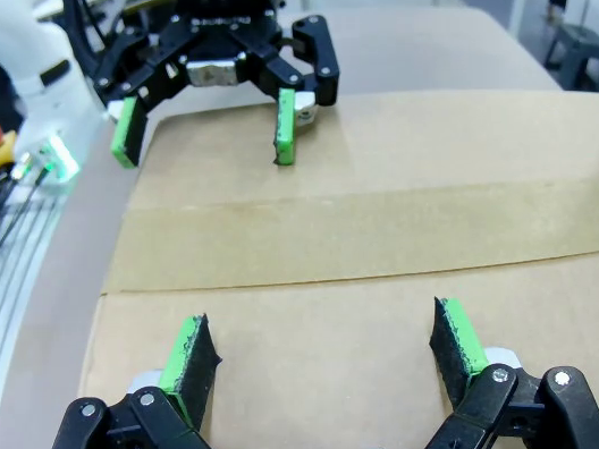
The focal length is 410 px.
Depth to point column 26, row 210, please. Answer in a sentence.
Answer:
In camera coordinates, point column 26, row 210 has a depth of 0.597 metres.
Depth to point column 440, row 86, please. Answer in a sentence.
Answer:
In camera coordinates, point column 440, row 86 has a depth of 0.460 metres.
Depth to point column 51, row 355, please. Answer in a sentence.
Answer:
In camera coordinates, point column 51, row 355 has a depth of 0.276 metres.
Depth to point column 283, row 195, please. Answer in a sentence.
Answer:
In camera coordinates, point column 283, row 195 has a depth of 0.194 metres.
